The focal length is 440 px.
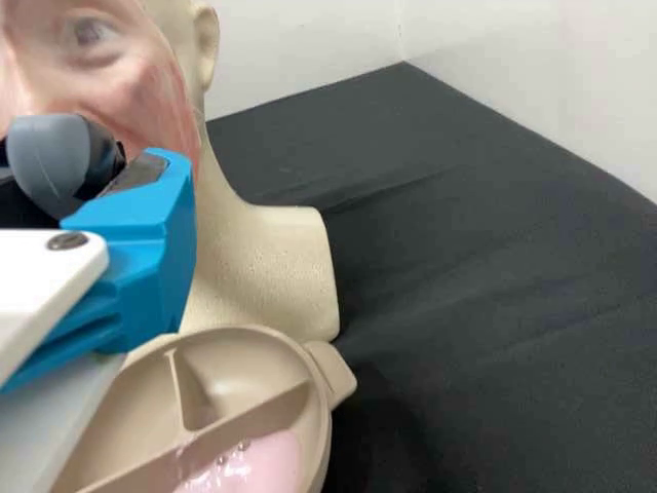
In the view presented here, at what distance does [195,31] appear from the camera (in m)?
0.29

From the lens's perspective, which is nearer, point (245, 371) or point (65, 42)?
point (65, 42)

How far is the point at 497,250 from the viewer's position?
0.39 metres

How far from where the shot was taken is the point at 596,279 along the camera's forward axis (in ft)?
1.09

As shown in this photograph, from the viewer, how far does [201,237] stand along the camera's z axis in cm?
32.7

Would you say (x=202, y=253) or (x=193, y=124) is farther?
(x=202, y=253)

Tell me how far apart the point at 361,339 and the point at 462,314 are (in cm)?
7.9

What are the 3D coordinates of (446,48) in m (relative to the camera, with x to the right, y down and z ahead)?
(0.178, -0.308, 0.715)

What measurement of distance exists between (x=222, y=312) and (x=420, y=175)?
298 millimetres

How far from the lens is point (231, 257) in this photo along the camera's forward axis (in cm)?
33.9

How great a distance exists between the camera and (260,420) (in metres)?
0.28

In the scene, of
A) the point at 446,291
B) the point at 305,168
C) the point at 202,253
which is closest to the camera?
the point at 202,253

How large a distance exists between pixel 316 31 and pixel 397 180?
1.674ft

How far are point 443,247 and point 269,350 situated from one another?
0.627 ft

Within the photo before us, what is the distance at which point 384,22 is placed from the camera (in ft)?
2.93

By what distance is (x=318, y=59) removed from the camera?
36.03 inches

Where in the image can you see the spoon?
[54, 158]

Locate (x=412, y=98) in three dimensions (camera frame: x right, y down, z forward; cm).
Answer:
(12.7, -23.6, 73.3)
